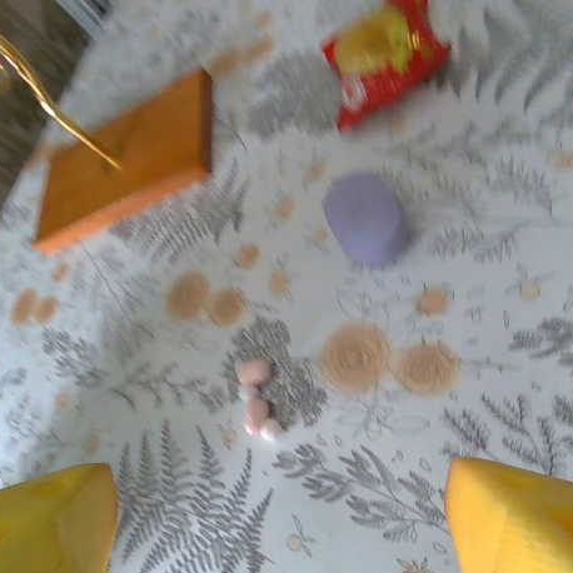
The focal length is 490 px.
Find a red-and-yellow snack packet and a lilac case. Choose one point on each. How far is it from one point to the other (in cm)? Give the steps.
Red-and-yellow snack packet: at (384, 44), depth ≈ 32.7 cm
Lilac case: at (365, 219), depth ≈ 27.9 cm
Offset across the image ≈ 12.9 cm
Depth offset = 32.7 − 27.9 = 4.8 cm
Straight-line distance = √(offset across the image² + depth offset²) = √(12.9² + 4.8²) = 13.8 cm
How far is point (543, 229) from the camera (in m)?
0.252
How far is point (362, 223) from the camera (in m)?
0.280
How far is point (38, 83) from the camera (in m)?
0.401
